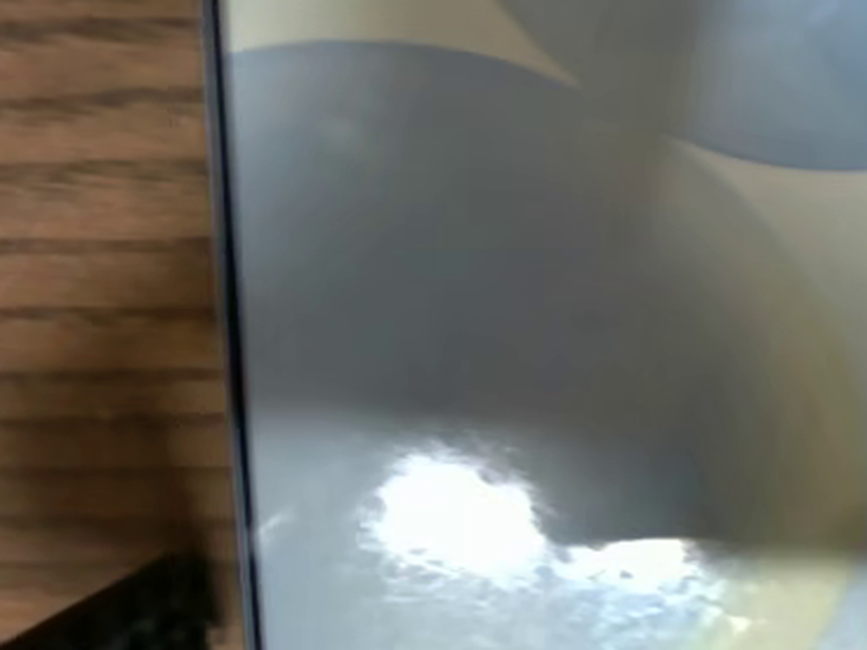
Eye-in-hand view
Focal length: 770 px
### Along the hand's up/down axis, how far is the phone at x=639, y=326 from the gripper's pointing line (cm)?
up: 3.9

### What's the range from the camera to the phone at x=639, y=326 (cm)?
7.5

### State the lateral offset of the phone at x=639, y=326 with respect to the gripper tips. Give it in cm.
right: 1.0

